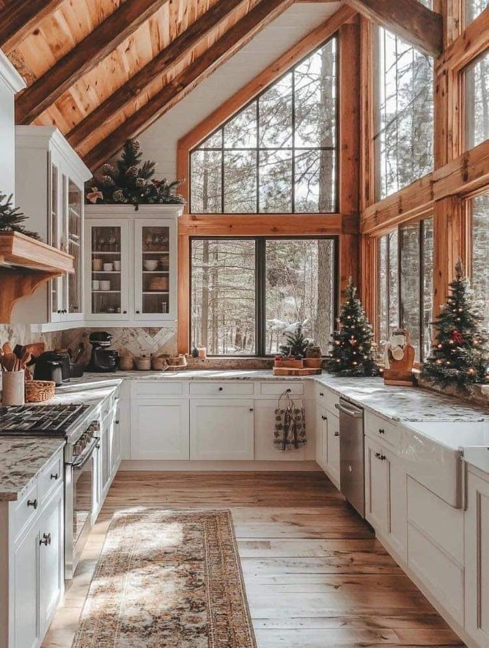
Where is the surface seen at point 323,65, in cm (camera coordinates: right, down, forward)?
(81, -266, 612)

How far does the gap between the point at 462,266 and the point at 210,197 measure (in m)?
3.01

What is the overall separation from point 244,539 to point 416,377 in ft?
5.97

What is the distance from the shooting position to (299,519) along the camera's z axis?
4.13 metres

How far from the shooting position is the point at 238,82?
6.04 metres

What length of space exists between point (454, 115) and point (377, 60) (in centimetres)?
192

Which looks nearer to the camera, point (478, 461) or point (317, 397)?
point (478, 461)

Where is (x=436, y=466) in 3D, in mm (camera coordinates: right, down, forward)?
(814, 605, 2518)

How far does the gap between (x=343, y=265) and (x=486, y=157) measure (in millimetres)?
2529

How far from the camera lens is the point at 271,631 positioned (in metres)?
2.70

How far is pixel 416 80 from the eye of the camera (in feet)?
16.0

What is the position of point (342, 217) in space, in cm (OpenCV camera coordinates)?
(99, -108, 604)

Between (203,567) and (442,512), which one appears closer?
(442,512)

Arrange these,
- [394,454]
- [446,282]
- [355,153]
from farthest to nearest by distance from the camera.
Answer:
[355,153]
[446,282]
[394,454]

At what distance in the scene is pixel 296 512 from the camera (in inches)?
168

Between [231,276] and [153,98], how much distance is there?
6.06 ft

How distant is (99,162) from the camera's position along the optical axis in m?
5.77

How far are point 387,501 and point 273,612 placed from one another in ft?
2.89

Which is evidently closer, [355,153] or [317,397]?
[317,397]

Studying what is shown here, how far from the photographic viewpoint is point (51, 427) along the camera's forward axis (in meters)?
2.88

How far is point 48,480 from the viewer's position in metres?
2.42

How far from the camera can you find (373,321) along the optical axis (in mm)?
5871

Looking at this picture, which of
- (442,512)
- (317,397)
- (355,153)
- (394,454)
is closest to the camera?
(442,512)
